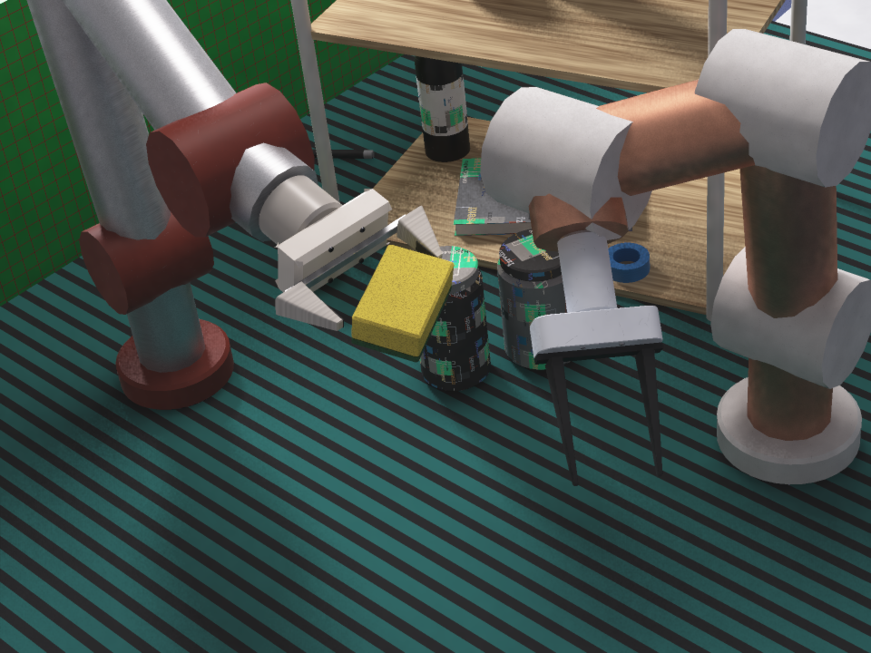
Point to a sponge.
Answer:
[402,303]

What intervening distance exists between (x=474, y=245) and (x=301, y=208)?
67.3 centimetres

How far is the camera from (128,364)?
1810 mm

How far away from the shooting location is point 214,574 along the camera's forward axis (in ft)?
5.218

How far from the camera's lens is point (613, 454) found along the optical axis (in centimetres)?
166.9

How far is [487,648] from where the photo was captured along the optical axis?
1.484m

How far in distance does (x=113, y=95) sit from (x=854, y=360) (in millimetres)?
771

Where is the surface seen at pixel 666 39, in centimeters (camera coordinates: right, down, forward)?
(25.0, -31.1, 175.4)

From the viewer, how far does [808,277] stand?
4.836 feet

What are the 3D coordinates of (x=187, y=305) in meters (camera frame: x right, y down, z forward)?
(-0.270, -0.023, 1.759)

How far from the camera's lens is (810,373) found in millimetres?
1518

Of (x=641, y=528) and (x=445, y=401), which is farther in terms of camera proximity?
(x=445, y=401)

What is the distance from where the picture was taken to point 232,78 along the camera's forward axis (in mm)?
2255

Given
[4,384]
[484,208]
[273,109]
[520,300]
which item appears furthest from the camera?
[484,208]

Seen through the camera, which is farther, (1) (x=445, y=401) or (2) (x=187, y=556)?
(1) (x=445, y=401)

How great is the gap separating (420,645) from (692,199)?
75.4cm

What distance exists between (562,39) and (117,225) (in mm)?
523

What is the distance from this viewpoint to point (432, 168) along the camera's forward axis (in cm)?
211.2
